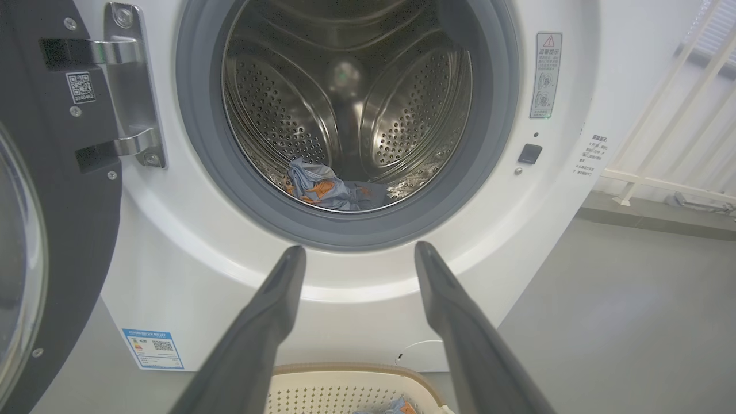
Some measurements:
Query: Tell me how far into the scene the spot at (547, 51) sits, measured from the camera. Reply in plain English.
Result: It's 262 millimetres away.
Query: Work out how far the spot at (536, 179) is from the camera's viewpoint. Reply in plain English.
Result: 336 millimetres, roughly.
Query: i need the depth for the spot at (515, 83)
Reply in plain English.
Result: About 275 millimetres.
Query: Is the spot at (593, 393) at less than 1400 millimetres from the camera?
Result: yes
